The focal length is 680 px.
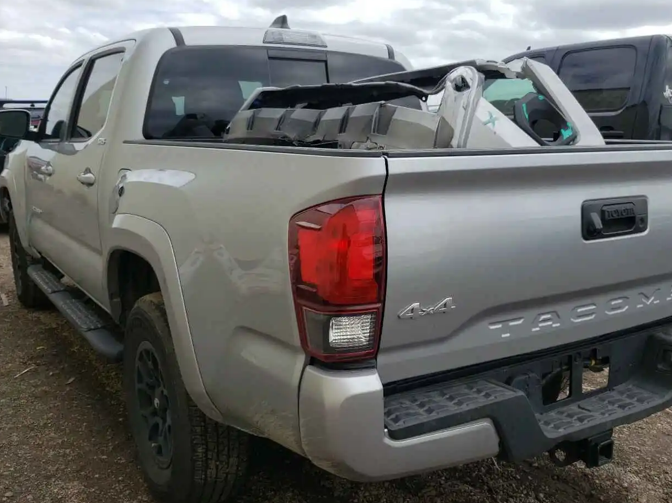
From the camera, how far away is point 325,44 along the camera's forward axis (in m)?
4.01

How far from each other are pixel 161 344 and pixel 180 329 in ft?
0.80

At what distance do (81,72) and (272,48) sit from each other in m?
1.31

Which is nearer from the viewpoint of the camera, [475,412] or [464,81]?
[475,412]

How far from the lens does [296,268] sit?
1.83 metres

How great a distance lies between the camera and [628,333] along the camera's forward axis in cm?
243

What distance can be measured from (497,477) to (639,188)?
1.44m

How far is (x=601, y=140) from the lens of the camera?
9.71ft

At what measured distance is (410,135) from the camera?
2.58 metres

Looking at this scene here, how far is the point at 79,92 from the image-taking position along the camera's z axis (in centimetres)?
425

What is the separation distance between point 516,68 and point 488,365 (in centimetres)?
158

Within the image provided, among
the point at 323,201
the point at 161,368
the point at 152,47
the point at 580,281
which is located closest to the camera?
the point at 323,201

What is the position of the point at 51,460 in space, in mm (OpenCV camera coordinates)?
(-1337, 989, 3250)

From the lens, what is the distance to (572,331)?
2.20 m

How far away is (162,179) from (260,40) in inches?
57.2

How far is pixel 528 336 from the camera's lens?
210cm

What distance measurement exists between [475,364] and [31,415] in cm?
275

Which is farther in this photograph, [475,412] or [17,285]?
[17,285]

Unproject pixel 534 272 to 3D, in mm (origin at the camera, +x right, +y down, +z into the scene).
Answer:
(599, 65, 2023)

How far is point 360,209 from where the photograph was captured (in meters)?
1.76

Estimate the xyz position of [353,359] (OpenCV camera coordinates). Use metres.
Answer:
(0.05, 0.29, 1.81)

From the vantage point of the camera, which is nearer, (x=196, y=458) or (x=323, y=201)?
(x=323, y=201)

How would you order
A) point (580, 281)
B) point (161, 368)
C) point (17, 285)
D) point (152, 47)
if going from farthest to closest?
point (17, 285) → point (152, 47) → point (161, 368) → point (580, 281)
